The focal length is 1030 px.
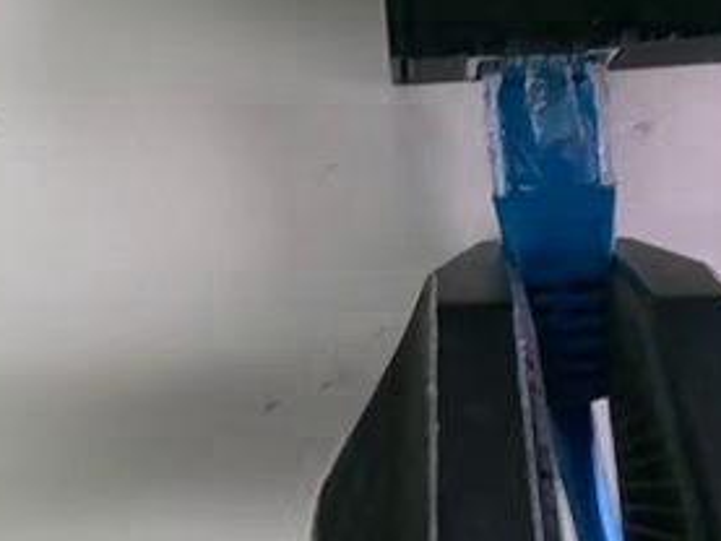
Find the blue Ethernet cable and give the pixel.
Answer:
(547, 191)

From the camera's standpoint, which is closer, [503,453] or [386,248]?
[503,453]

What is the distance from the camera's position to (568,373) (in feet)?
0.303

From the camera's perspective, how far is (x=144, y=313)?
0.358ft

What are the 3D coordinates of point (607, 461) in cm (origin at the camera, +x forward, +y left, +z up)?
(9.4, -2.3, -1.8)

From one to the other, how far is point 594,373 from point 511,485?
3.1cm

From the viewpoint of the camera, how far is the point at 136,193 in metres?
0.110

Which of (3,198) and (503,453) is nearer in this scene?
(503,453)

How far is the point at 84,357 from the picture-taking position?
0.357 feet

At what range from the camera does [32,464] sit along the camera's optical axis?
0.107 metres

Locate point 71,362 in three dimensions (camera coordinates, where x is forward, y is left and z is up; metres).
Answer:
(0.109, 0.029, -0.009)

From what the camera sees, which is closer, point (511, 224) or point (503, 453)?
point (503, 453)

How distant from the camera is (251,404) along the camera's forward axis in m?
0.108

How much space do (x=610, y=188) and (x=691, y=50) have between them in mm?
14

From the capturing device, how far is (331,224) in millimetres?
110

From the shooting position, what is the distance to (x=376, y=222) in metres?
0.110
